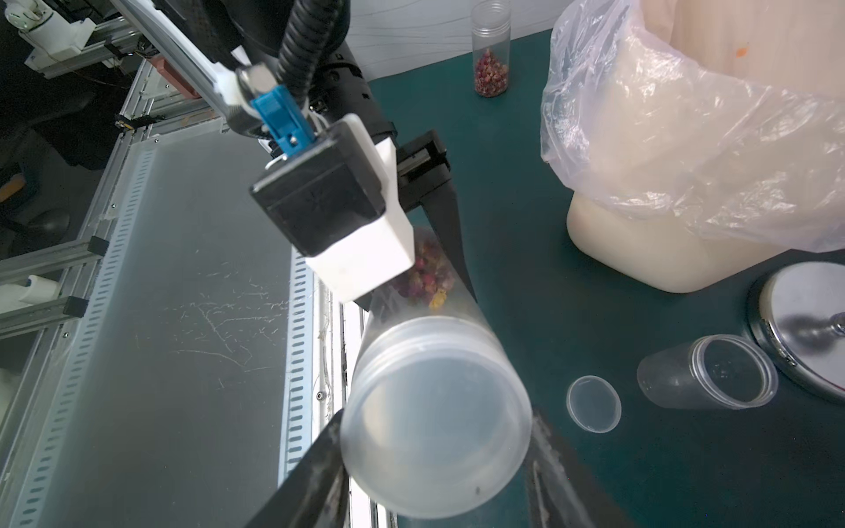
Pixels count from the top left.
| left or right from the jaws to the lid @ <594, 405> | right |
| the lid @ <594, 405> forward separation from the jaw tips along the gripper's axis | 17 cm |
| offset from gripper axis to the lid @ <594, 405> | 18 cm right, 21 cm down |
